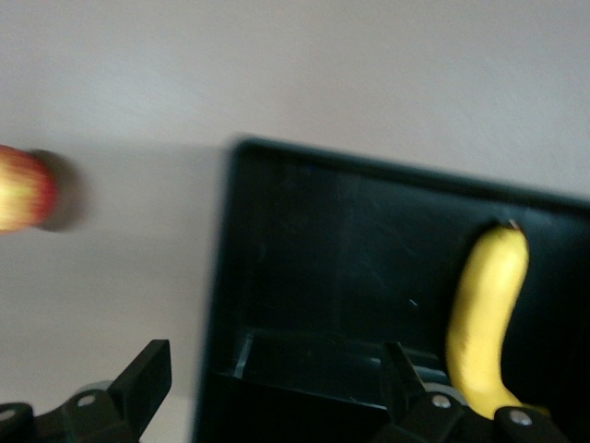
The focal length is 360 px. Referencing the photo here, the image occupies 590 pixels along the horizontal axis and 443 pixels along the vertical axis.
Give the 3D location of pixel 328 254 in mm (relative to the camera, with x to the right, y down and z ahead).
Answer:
(27, 25, 316)

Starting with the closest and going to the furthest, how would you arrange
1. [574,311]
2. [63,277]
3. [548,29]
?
[548,29]
[574,311]
[63,277]

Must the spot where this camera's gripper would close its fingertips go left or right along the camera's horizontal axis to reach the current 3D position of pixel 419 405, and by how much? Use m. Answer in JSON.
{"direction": "right", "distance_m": 0.046}

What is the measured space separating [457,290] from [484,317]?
0.131ft

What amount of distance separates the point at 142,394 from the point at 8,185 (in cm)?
23.5

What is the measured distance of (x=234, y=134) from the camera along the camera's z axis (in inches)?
11.85

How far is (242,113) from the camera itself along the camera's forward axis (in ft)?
0.974

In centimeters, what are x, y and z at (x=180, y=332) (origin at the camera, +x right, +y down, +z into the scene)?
(-11.4, 10.4, 34.6)

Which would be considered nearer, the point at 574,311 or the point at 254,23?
the point at 254,23

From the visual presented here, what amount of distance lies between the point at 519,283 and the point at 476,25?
7.90 inches

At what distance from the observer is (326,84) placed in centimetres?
28.7

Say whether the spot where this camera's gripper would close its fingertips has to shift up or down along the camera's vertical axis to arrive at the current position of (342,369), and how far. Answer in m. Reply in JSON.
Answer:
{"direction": "down", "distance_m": 0.075}

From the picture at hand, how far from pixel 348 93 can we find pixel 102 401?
0.260m

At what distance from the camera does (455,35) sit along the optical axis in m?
0.272

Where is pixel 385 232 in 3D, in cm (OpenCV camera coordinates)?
(7.6, 0.6, 30.9)

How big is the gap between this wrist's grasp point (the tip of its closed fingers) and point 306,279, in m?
0.160

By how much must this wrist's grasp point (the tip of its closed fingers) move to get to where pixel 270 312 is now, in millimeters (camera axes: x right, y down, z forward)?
(-15, 19, 169)

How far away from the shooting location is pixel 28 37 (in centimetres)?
29.8

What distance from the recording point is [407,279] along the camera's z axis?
1.037ft

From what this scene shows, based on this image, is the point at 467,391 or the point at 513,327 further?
the point at 513,327

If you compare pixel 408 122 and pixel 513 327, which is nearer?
pixel 408 122

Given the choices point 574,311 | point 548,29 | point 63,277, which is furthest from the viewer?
point 63,277

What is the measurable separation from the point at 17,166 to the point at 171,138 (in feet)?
0.385

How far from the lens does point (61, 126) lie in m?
0.312

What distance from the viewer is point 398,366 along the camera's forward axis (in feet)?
0.417

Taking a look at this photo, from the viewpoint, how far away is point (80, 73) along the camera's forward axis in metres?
0.301

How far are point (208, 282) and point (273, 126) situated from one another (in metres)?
0.153
